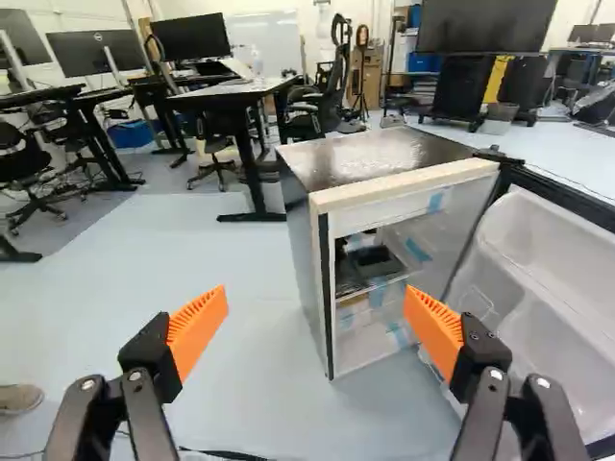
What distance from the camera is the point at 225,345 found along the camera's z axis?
1.021 m

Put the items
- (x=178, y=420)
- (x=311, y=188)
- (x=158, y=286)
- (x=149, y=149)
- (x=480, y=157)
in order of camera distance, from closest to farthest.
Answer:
(x=311, y=188)
(x=480, y=157)
(x=178, y=420)
(x=158, y=286)
(x=149, y=149)

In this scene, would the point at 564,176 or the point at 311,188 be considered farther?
the point at 564,176

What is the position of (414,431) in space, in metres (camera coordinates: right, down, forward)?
(0.322, 0.634, 0.752)

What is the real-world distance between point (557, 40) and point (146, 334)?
24.416 feet

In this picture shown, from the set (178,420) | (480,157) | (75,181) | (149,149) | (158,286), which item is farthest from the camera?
(149,149)

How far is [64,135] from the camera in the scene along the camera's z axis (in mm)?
2605

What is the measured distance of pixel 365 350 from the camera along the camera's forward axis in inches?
36.18

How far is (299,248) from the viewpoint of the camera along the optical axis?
28.27 inches

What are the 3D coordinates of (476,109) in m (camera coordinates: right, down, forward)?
(2.327, -1.926, 3.322)

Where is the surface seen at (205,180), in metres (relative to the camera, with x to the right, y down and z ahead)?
(-1.243, -0.671, 2.520)

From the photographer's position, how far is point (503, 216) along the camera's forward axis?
0.492 m

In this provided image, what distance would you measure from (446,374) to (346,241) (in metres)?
0.792

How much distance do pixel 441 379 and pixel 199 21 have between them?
9.403 ft

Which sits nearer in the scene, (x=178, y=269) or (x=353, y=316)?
(x=353, y=316)

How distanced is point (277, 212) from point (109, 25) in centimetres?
403.7

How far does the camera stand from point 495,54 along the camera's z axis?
289.7cm

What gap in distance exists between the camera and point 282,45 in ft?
13.372

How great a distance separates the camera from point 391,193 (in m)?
0.452

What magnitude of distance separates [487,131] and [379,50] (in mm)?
2523

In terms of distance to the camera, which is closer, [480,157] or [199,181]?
[480,157]

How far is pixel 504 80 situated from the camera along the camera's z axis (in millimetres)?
3431

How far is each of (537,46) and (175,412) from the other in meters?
4.728
